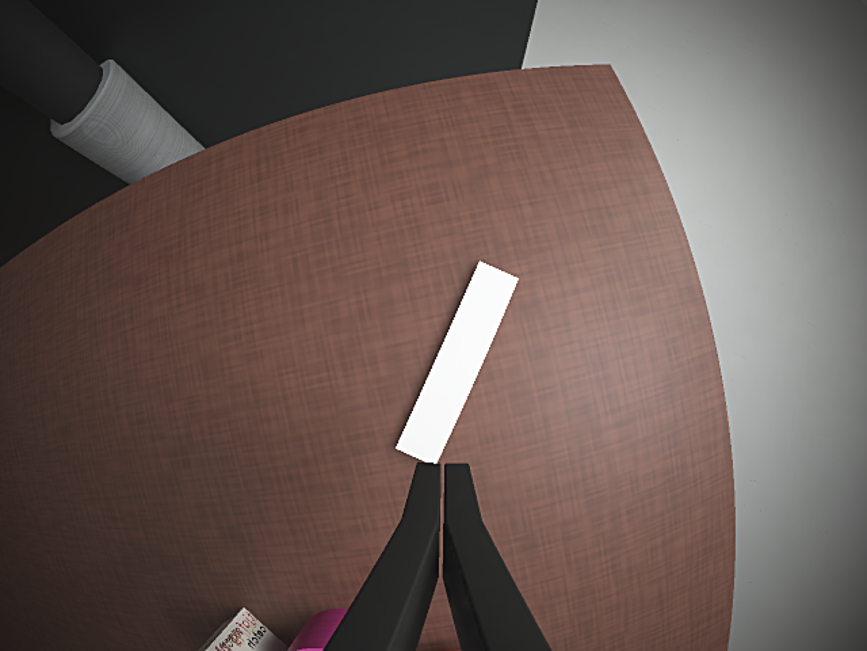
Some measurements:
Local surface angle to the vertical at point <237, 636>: 0°
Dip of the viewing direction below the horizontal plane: 84°
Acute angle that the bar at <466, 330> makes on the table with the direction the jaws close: 67°
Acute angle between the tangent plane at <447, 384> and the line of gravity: 90°
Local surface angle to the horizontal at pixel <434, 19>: 90°
